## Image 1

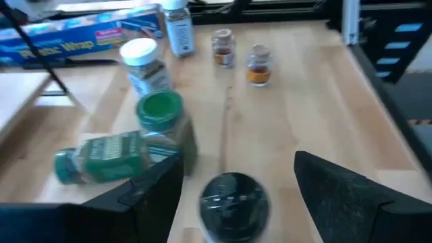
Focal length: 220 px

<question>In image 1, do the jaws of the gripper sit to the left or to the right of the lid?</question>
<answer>right</answer>
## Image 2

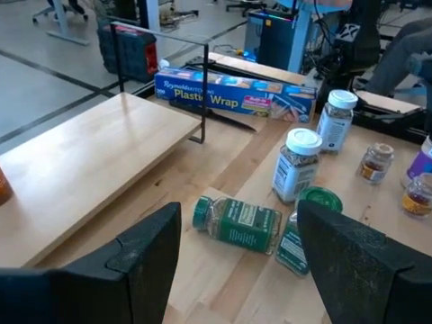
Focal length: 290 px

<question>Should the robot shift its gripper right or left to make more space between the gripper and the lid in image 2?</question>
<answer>left</answer>
